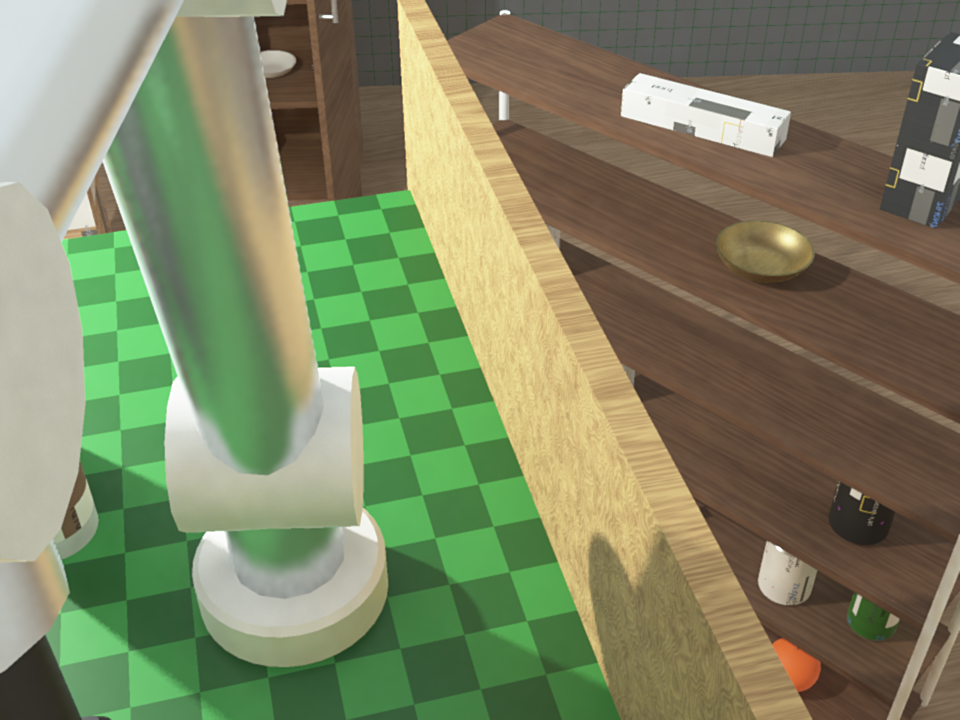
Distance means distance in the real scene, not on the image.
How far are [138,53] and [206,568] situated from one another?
40.4cm

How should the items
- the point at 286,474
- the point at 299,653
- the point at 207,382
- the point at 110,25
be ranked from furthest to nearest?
the point at 299,653 → the point at 286,474 → the point at 207,382 → the point at 110,25

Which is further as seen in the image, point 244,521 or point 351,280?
point 351,280

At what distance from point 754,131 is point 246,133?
98.4cm

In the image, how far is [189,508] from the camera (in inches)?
22.80

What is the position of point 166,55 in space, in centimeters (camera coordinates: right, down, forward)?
(-9.9, -9.6, 36.9)

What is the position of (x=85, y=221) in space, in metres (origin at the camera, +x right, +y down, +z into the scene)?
(-0.729, -0.256, 2.158)

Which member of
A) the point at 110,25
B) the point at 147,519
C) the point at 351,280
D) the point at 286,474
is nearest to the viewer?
the point at 110,25

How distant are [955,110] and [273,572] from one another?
827mm

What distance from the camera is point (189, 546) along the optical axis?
2.353 feet

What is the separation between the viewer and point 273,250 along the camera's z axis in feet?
1.519

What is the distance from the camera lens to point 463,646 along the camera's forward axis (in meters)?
0.660

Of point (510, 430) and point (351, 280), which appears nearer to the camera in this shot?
point (510, 430)

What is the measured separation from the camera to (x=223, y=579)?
653mm

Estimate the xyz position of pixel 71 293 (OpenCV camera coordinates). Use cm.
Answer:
(-10.2, -1.7, 29.1)

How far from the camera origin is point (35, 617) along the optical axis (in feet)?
0.901

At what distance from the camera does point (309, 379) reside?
545 millimetres

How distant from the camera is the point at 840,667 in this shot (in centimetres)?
155.3

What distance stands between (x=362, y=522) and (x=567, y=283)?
18.6 cm

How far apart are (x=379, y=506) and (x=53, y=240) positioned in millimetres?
479

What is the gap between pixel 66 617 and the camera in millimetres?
677

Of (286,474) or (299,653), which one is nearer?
(286,474)

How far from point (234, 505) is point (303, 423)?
0.196ft
